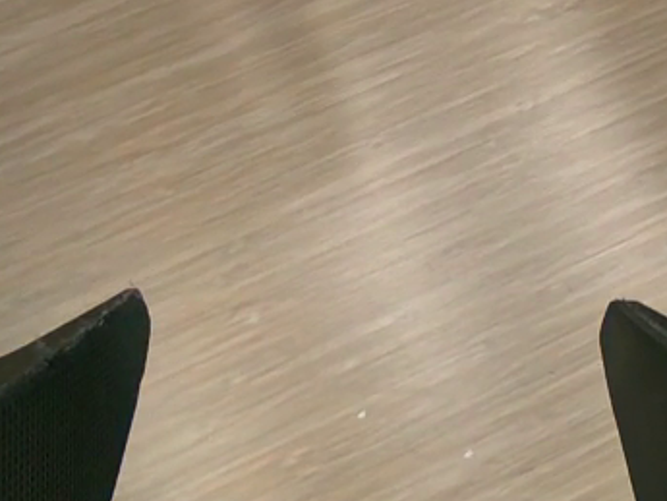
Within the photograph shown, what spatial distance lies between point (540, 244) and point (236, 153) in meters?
0.15

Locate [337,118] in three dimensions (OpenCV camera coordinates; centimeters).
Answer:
(0.2, -5.8, 33.1)

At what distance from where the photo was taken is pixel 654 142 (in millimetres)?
350

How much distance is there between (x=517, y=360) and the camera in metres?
0.37

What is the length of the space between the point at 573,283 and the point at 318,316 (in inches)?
4.92

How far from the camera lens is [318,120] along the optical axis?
330 millimetres

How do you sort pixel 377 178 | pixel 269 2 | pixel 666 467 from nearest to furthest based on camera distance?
pixel 666 467, pixel 269 2, pixel 377 178

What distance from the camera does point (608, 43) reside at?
1.102 ft

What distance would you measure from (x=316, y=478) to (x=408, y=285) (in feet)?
0.34

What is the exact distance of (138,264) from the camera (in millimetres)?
337

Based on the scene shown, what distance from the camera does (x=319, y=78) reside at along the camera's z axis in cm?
32.6

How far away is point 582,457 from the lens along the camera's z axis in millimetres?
389

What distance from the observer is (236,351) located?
13.87 inches

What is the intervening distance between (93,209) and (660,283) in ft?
0.89

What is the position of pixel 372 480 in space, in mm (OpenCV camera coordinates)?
(20, 113, 378)

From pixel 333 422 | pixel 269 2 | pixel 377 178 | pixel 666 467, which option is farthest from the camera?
pixel 333 422

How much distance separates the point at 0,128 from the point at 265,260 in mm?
121

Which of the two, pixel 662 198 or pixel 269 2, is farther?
pixel 662 198

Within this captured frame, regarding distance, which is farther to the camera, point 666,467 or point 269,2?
point 269,2

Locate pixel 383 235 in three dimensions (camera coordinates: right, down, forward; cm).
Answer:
(2.3, -0.7, 34.7)

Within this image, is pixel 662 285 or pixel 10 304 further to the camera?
pixel 662 285

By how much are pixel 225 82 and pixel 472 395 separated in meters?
0.19

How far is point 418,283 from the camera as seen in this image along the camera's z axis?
13.97 inches
